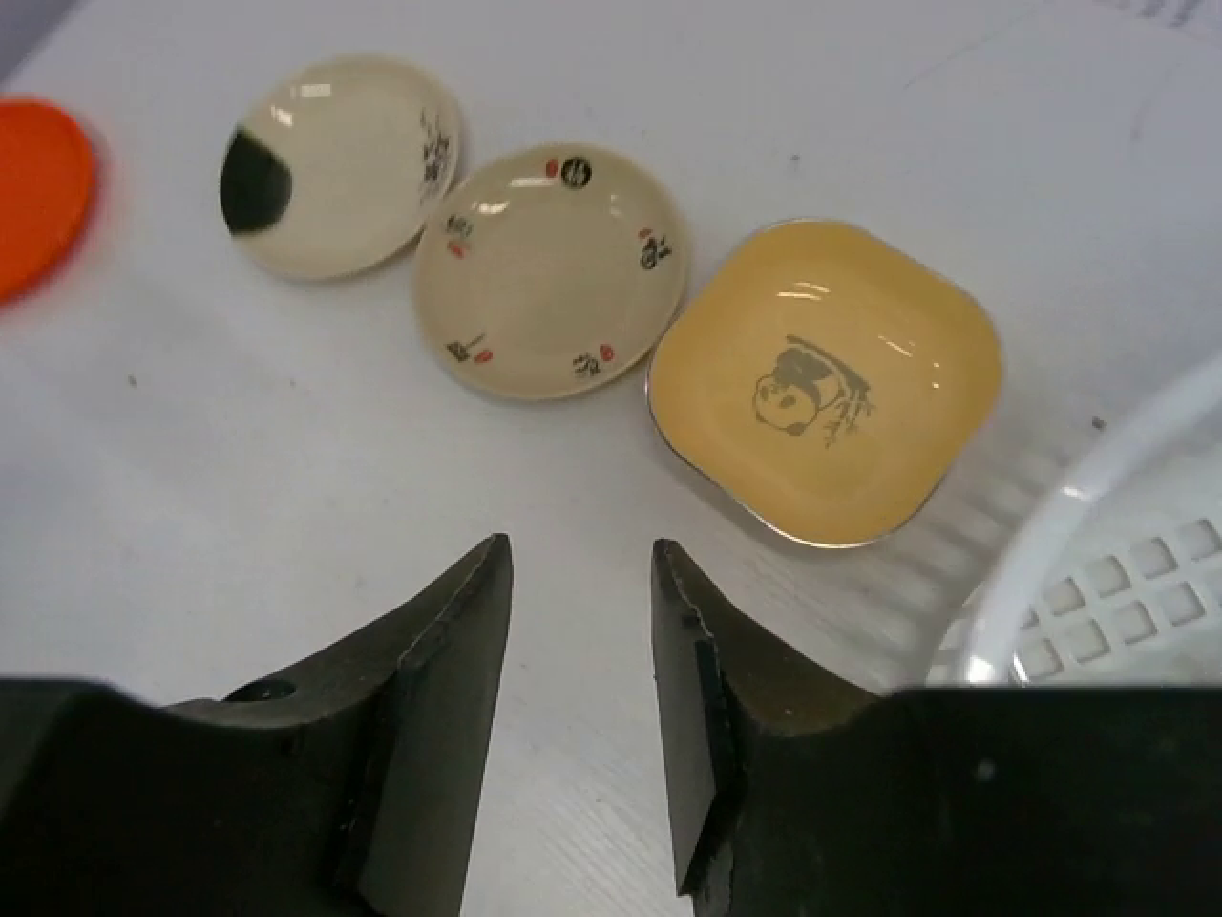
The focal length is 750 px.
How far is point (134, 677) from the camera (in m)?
0.40
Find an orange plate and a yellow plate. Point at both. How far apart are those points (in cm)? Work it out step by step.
Orange plate: at (29, 163), depth ~ 48.9 cm
Yellow plate: at (831, 383), depth ~ 37.5 cm
Gap in the image plane ~ 52.0 cm
Depth gap = 48.9 - 37.5 = 11.4 cm
Straight-line distance = sqrt(gap in the image plane**2 + depth gap**2) = sqrt(52.0**2 + 11.4**2) = 53.2 cm
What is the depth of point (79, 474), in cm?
43.7
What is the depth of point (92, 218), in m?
0.48
